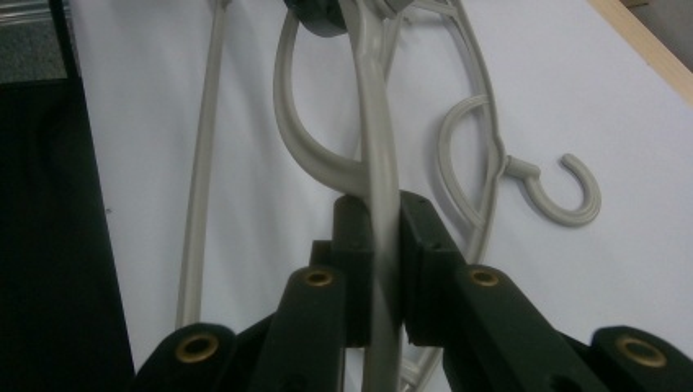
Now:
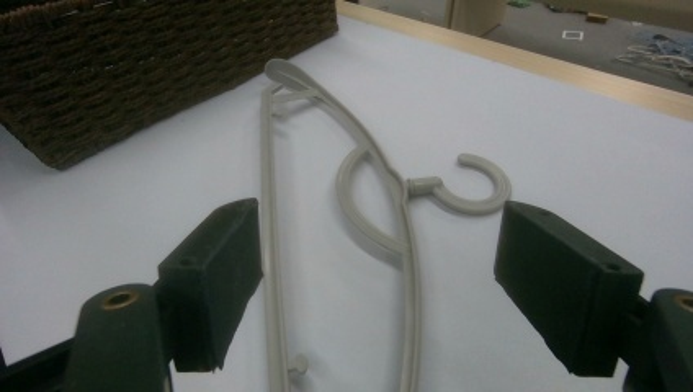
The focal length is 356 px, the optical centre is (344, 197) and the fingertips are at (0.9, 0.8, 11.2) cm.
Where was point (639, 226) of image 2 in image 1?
out of view
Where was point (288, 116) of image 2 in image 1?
[414, 26]
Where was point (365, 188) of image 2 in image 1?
[462, 143]
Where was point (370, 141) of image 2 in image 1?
[488, 96]
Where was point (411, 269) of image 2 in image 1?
[478, 245]
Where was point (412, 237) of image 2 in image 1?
[492, 215]
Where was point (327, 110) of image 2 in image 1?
[456, 37]
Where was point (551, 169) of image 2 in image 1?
[645, 210]
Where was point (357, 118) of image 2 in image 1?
[484, 63]
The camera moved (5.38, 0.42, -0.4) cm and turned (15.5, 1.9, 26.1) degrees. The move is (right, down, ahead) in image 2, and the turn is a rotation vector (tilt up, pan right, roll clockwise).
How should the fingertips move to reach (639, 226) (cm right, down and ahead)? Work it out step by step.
In image 1: out of view, so can't triangulate
Depth by eye: about 23.9 cm
Right of the camera: about 20.0 cm
Down from the camera: about 1.9 cm
From the fingertips = (right, down, depth) - fingertips = (20.0, 1.9, 23.9) - (0.9, 0.8, 11.2) = (19.1, 1.1, 12.7) cm
If I closed now, would that point be between the fingertips? no
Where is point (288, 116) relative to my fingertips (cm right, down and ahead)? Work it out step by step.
In image 1: (414, 26)
Lens distortion: small
With the camera's turn undone = (414, 26) rotated by (-15.5, -1.9, -26.1) degrees = (342, 122)
Shift in x = 342 - 288 = 54 px
Pixels from centre = 342 - 344 = -2 px
Depth = (focal length * move right - pixels from centre * move ahead) / shift = (356 * 5.38 - (-2) * (-0.4)) / 54 = (1915.28 - 0.8) / 54 = 1914.48 / 54 = 35.5 cm
Right of the camera = (x - centre x) * depth / focal length = (288 - 344) * 35.5 / 356 = -5.6 cm
Down from the camera = (y - centre y) * depth / focal length = (116 - 197) * 35.5 / 356 = -8.1 cm
From the fingertips = (right, down, depth) - fingertips = (-5.6, -8.1, 35.5) - (0.9, 0.8, 11.2) = (-6.5, -8.9, 24.3) cm
If I closed now, would that point be between the fingertips? no
